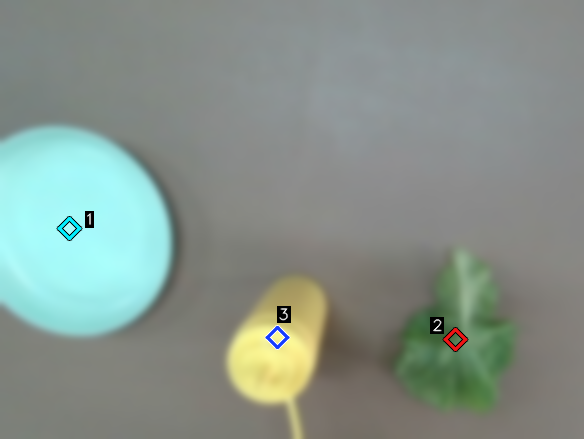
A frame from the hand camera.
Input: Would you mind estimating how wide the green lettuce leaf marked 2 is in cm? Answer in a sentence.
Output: Measured across, the green lettuce leaf marked 2 comes to 11.1 cm.
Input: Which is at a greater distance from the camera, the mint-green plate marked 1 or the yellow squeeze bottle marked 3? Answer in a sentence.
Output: As for the mint-green plate marked 1 and the yellow squeeze bottle marked 3, the farther away is the mint-green plate.
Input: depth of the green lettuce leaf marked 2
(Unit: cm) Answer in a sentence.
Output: The green lettuce leaf marked 2 is at a depth of 54.7 cm.
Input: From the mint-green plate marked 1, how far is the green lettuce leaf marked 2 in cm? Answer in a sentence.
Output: The actual distance between the mint-green plate marked 1 and the green lettuce leaf marked 2 is close to 39.7 cm.
